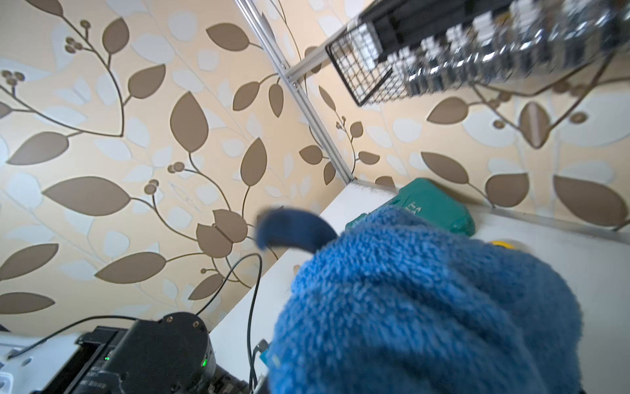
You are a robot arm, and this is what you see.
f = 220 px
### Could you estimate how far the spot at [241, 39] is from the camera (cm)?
67.8 cm, roughly.

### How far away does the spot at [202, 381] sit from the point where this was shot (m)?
Somewhere near 0.189 m.

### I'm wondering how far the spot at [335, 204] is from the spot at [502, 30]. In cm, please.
I get 67.1 cm.

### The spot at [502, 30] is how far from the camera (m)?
Somewhere near 0.158 m.

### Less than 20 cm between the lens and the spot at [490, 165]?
no

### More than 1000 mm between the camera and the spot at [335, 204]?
no

